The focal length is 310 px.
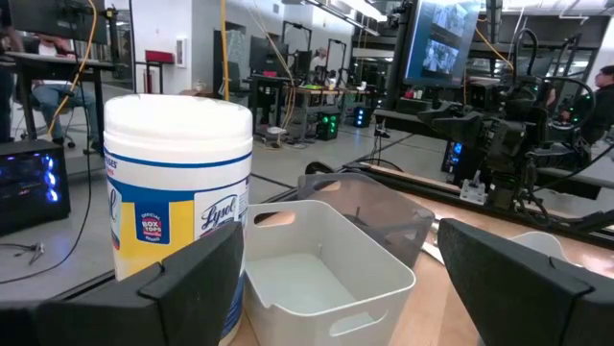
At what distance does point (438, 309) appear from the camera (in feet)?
1.173

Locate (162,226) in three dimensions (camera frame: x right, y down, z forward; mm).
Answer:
(-104, 36, 220)

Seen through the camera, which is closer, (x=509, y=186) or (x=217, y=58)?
(x=509, y=186)

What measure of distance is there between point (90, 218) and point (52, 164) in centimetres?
39.8

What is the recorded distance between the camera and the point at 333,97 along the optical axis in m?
4.623

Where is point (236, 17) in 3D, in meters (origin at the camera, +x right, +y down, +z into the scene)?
(-1.042, -2.254, 4.405)

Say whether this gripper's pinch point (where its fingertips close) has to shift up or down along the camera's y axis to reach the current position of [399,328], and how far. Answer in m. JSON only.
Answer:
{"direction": "down", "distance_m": 0.140}

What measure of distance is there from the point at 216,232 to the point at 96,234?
6.582 feet

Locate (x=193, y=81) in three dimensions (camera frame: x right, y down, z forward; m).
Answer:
(-1.676, -1.365, 4.461)

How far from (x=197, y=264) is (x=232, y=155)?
161mm

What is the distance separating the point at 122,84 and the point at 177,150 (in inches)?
169.53

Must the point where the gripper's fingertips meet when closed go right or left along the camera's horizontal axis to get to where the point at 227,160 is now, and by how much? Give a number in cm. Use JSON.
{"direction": "left", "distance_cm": 6.9}

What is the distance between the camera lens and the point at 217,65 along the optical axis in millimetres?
4484

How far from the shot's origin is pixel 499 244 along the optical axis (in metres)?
0.082

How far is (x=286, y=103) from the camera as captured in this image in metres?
4.123

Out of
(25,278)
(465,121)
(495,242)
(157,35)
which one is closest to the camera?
(495,242)

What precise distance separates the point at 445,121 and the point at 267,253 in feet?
1.248

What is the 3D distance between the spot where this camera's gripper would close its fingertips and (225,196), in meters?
0.144

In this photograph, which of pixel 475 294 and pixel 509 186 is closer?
pixel 475 294

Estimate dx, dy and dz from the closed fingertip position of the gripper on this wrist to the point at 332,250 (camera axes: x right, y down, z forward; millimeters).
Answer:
(20, 79, 299)

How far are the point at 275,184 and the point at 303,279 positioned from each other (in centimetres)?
240.6

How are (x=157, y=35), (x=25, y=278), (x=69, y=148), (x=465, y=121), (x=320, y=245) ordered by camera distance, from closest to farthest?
(x=320, y=245) → (x=465, y=121) → (x=25, y=278) → (x=69, y=148) → (x=157, y=35)

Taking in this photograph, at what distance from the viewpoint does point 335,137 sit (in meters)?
4.676

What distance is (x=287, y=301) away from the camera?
1.136 feet

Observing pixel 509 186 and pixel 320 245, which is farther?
pixel 509 186

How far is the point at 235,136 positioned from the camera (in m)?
0.226

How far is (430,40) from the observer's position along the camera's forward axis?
3.417 ft
